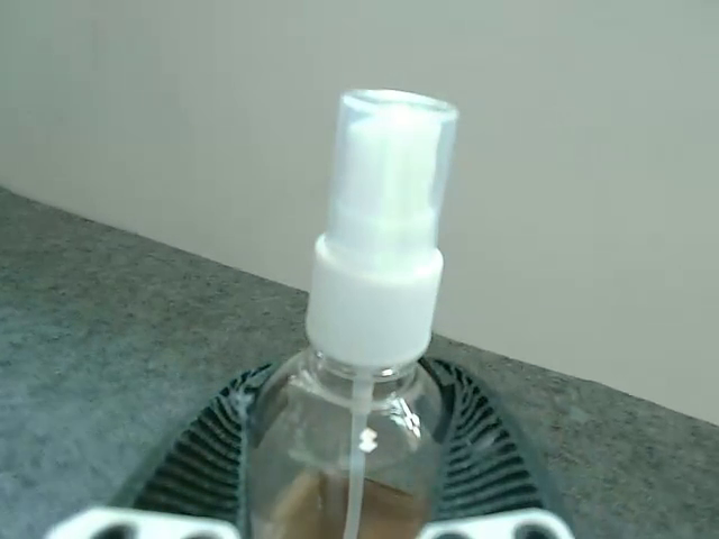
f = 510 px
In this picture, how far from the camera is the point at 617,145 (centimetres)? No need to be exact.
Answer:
24 cm.
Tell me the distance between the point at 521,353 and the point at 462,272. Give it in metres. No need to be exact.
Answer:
0.06 m.
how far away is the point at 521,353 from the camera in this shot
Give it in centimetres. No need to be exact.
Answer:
30 cm.
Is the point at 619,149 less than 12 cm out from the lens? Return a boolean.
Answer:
False
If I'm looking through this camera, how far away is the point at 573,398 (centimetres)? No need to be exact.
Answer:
27 cm.
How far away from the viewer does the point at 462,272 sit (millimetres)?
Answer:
298 mm.
